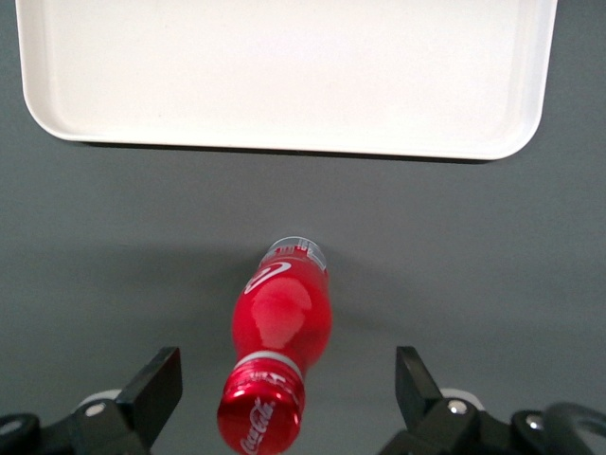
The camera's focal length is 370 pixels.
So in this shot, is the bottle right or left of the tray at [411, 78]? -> left
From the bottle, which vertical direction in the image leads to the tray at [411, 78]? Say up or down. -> up
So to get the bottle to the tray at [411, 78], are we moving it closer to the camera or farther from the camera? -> farther
